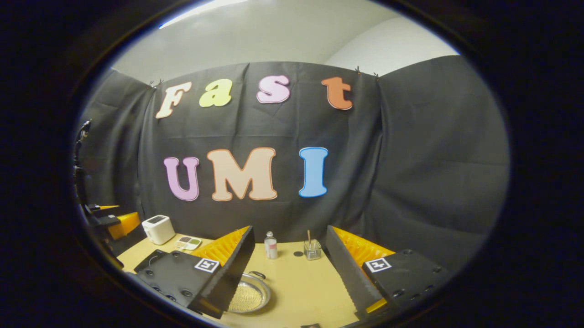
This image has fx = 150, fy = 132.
Could you figure out which of the dark handle at (258, 274) and the small bottle at (271, 245) is farther away? -> small bottle
Depth reading at the stick at (309, 236) in centimeters? No need to be exact. Leave out the unit. -> 69
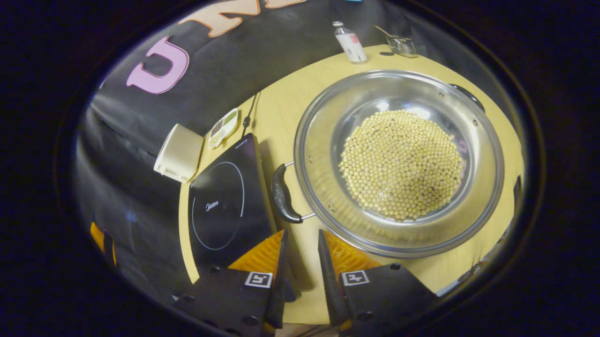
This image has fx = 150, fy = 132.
Could you figure out which of the black induction cooktop at (225, 205) and point (376, 142) is farther away? -> black induction cooktop at (225, 205)
Depth reading at point (324, 208) in centimeters? No need to be exact. Leave out the unit. -> 16
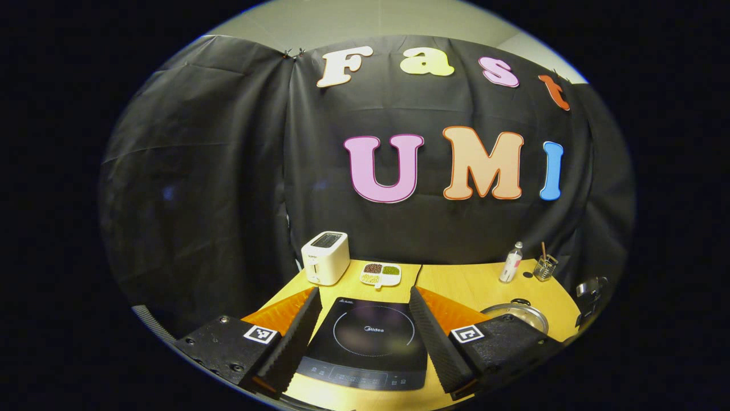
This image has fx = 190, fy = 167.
Could you figure out which of the white toaster at (325, 258) and the cooktop at (370, 342) is farther away? -> white toaster
Depth reading at point (285, 302) in centimeters? No need to be exact. Leave out the unit. -> 11
